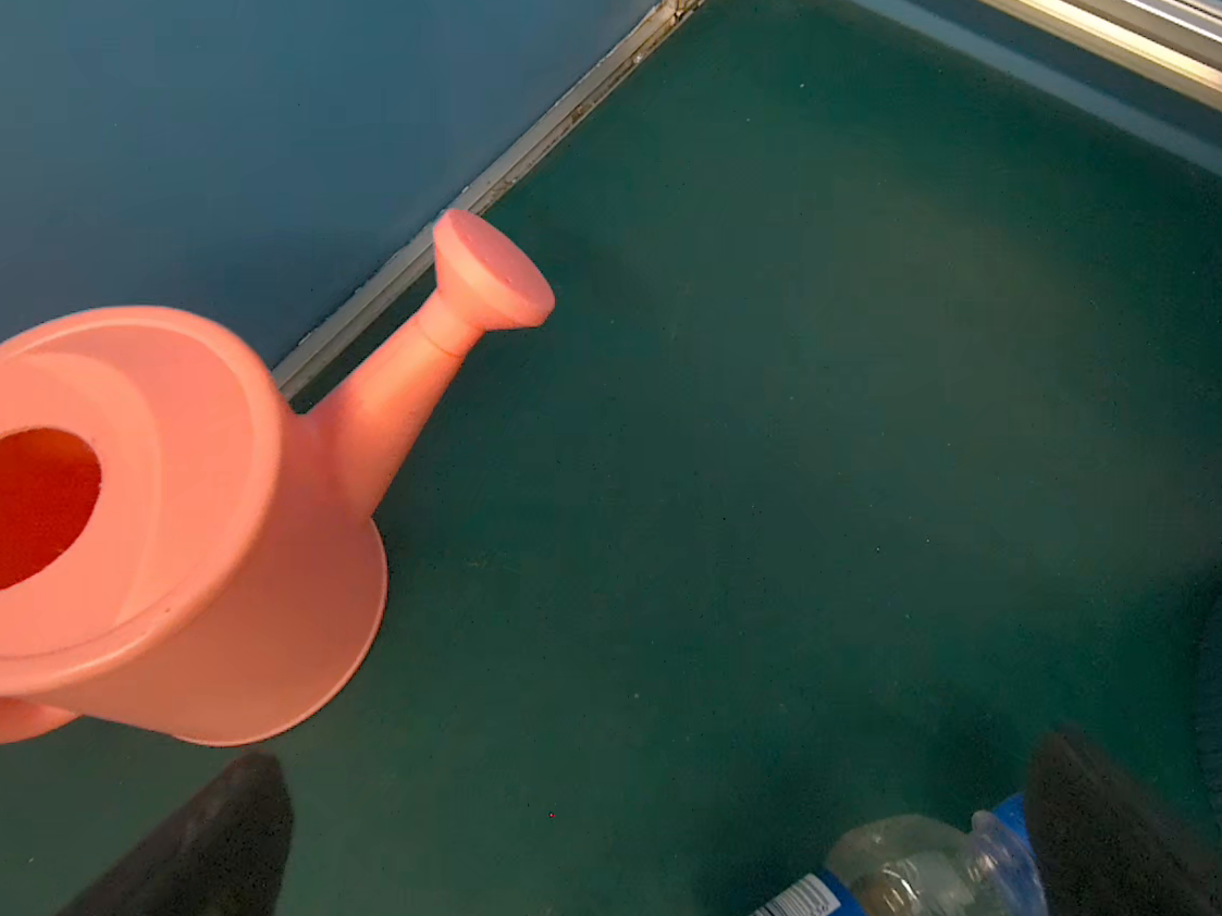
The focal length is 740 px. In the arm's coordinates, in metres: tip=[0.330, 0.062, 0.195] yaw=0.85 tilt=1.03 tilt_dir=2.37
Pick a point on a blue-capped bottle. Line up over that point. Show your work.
Blue-capped bottle: pixel (916, 879)
Going straight down, the gripper lands at: (591, 829)
Offset right in the picture ≈ 0.093 m
Offset up in the picture ≈ -0.013 m
Picture right, in the arm's axes = (cos(yaw), sin(yaw)) = (cos(0.85), sin(0.85)) = (0.660, 0.751)
Picture up, in the arm's axes = (-sin(yaw), cos(yaw)) = (-0.751, 0.660)
Move = offset right × picture right + offset up × picture up = 0.093 × (0.660, 0.751) + (-0.013) × (-0.751, 0.660) = (0.071, 0.061) m
Goal = tip + move = (0.330, 0.062) + (0.071, 0.061) = (0.401, 0.123) m
Distance to move = √(0.071² + 0.061²) = 0.094 m
Already lined up (within 0.02 m)? 0.094 ≥ 0.02, so no
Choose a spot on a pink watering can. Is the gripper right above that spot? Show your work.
Pink watering can: pixel (119, 548)
Going straight down, the gripper lands at: (591, 829)
Offset right in the picture ≈ -0.112 m
Offset up in the picture ≈ 0.048 m
Picture right, in the arm's axes = (cos(yaw), sin(yaw)) = (cos(0.85), sin(0.85)) = (0.660, 0.751)
Picture up, in the arm's axes = (-sin(yaw), cos(yaw)) = (-0.751, 0.660)
Move = offset right × picture right + offset up × picture up = -0.112 × (0.660, 0.751) + 0.048 × (-0.751, 0.660) = (-0.110, -0.052) m
Goal = tip + move = (0.330, 0.062) + (-0.110, -0.052) = (0.220, 0.010) m
Distance to move = √((-0.110)² + (-0.052)²) = 0.122 m
Lined up (within 0.02 m)? 0.122 ≥ 0.02, so no
